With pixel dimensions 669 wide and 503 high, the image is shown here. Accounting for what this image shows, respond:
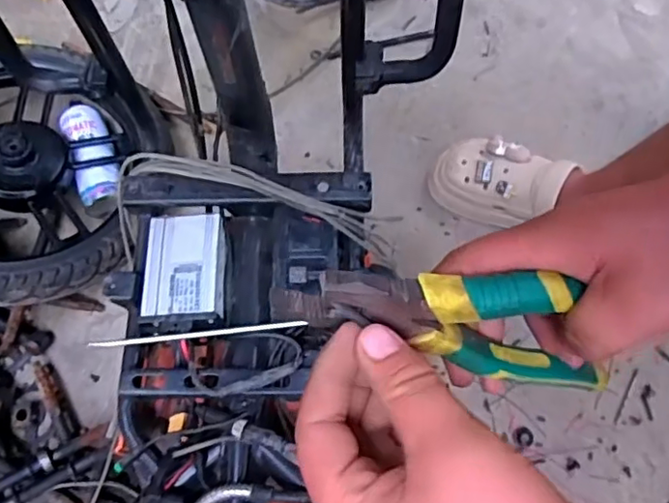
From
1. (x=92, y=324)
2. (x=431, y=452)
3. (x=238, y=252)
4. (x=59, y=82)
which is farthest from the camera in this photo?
(x=92, y=324)

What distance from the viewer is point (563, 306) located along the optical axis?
0.263 m

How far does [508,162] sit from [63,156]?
2.020ft

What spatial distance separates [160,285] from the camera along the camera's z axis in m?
0.547

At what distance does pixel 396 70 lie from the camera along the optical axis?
497 millimetres

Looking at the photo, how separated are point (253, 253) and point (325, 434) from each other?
36.2 centimetres

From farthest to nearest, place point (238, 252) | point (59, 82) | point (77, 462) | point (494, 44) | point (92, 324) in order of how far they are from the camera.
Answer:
point (494, 44), point (92, 324), point (77, 462), point (238, 252), point (59, 82)

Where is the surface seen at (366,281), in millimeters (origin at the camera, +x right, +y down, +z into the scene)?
(13, 12, 246)

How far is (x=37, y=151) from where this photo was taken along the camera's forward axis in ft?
2.682

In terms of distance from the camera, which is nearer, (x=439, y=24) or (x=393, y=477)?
(x=393, y=477)

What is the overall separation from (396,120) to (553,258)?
0.730 meters

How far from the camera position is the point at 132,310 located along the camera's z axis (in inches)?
21.66

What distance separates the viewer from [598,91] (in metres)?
0.948

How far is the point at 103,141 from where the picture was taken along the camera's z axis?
88.2 cm

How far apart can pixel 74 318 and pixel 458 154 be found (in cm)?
59.5

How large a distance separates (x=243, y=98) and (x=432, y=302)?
31.6cm

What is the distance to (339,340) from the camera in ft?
0.805

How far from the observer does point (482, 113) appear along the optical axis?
3.111 feet

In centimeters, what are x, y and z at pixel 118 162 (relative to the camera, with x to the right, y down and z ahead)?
(-30.9, -12.6, 86.5)

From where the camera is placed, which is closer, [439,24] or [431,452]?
[431,452]

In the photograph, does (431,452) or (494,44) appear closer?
(431,452)

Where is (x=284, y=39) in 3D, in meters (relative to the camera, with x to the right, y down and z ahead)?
(-0.083, -0.354, 1.011)

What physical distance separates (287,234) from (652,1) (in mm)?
860
